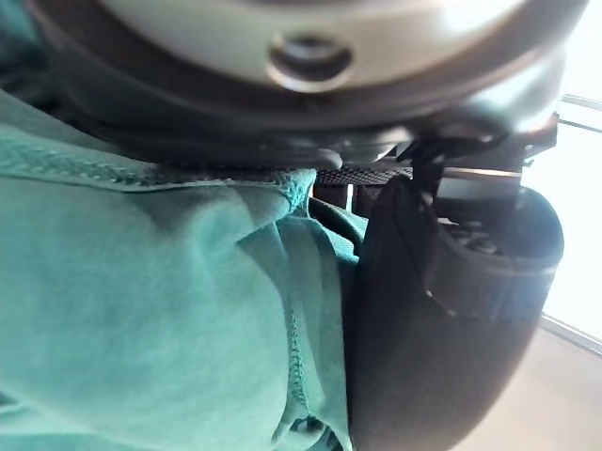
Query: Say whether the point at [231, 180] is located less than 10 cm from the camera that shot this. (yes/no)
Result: Yes
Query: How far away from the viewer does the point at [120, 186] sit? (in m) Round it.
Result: Approximately 0.06 m
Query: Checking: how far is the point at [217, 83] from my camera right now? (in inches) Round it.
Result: Approximately 2 in
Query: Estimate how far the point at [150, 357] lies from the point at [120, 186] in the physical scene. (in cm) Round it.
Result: Approximately 4 cm
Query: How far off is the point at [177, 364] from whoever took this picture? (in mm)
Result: Approximately 63 mm
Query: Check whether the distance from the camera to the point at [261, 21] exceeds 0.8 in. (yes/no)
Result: Yes
